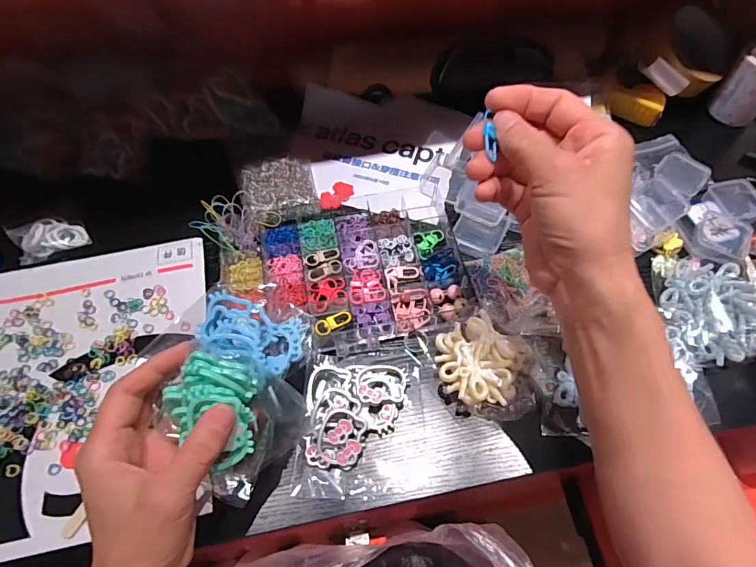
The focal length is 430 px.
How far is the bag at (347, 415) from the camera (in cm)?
32.6
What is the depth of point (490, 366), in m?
0.324
